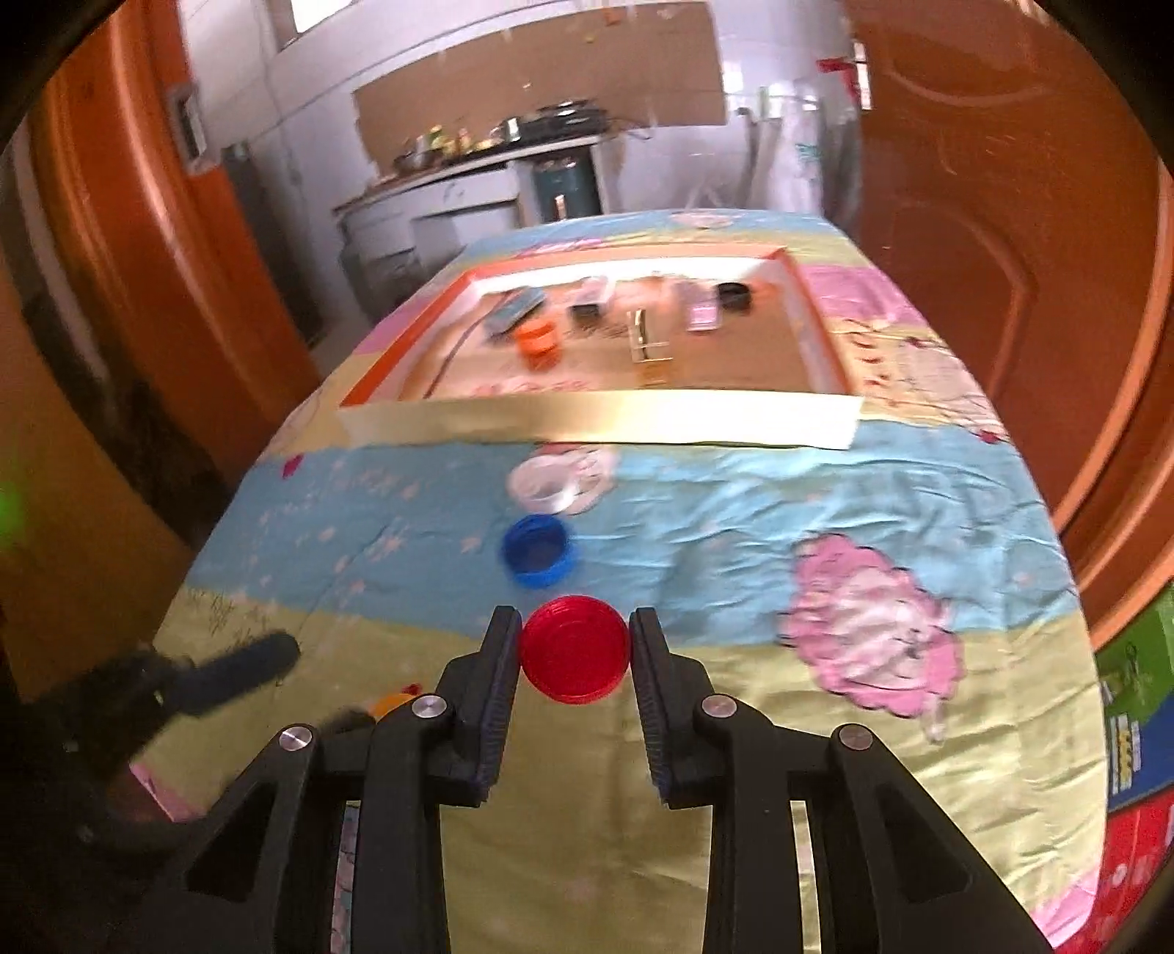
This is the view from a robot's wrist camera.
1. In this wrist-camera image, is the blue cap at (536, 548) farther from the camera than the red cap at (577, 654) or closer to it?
farther
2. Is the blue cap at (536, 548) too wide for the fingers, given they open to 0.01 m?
yes
